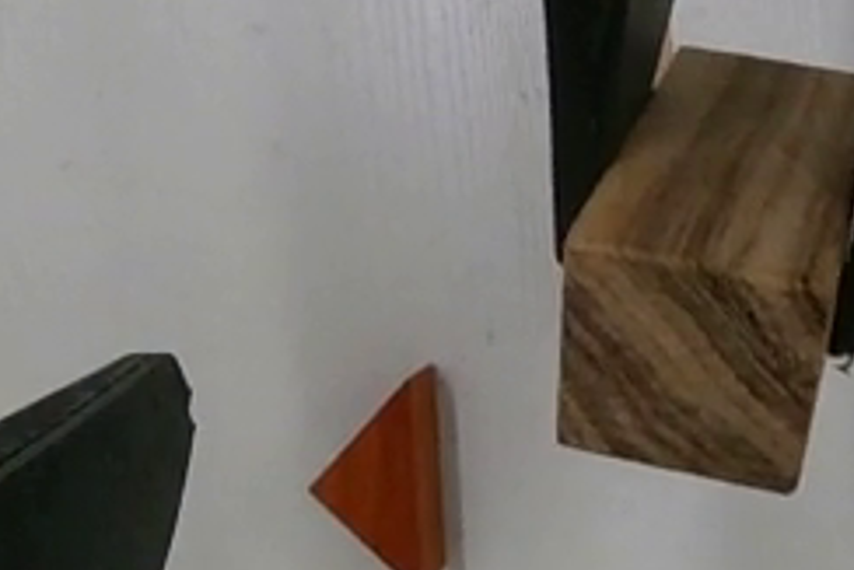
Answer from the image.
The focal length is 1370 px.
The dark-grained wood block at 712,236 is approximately 3.0 cm in width.
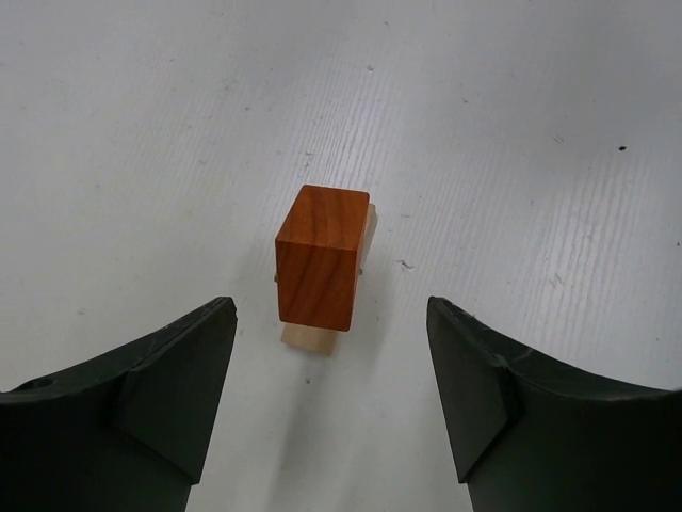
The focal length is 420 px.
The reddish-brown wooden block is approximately 3.0 cm in width.
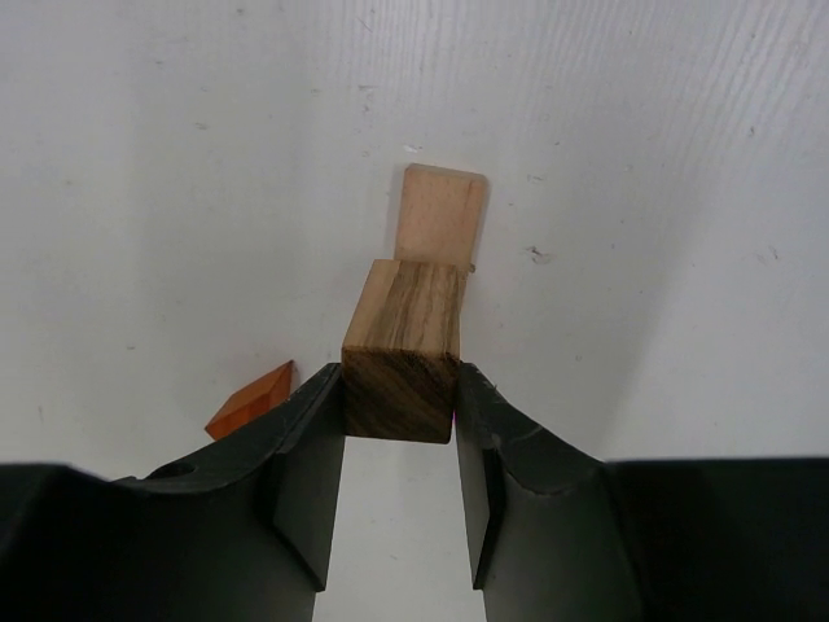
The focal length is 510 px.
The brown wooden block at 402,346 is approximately 3.0 cm in width.
